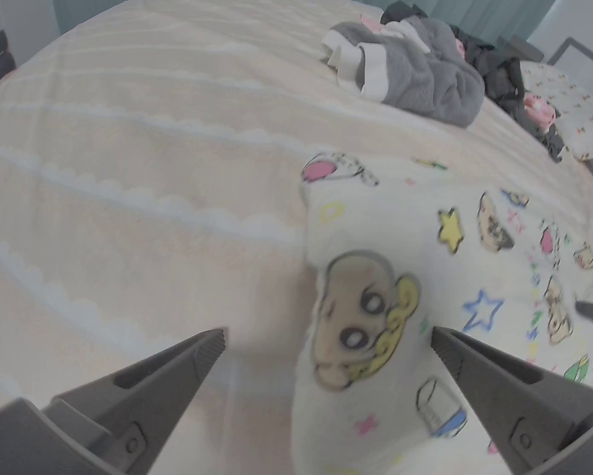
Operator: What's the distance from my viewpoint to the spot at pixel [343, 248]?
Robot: 3.1 in
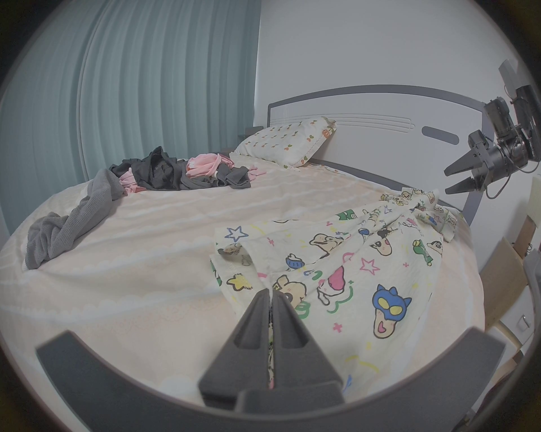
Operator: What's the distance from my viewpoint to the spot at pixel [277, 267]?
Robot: 4.9 in
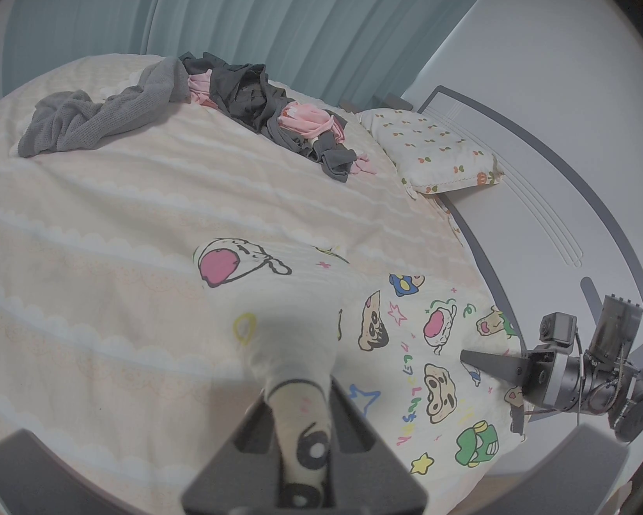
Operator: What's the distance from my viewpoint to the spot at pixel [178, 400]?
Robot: 3.6 in
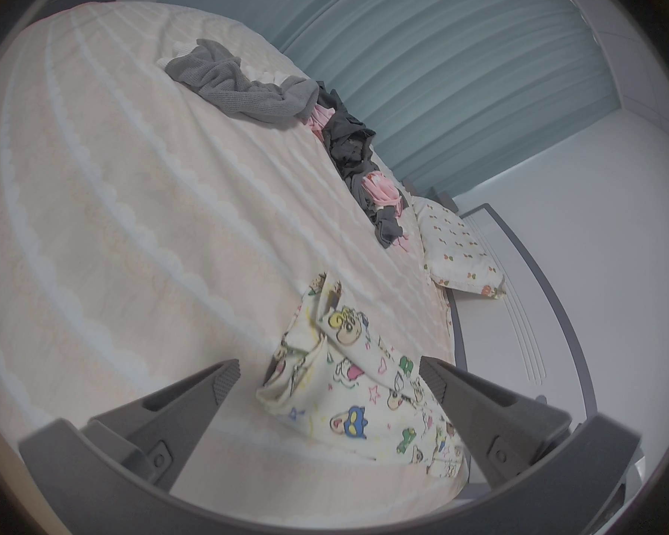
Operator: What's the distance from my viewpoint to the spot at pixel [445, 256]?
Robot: 27.8 in
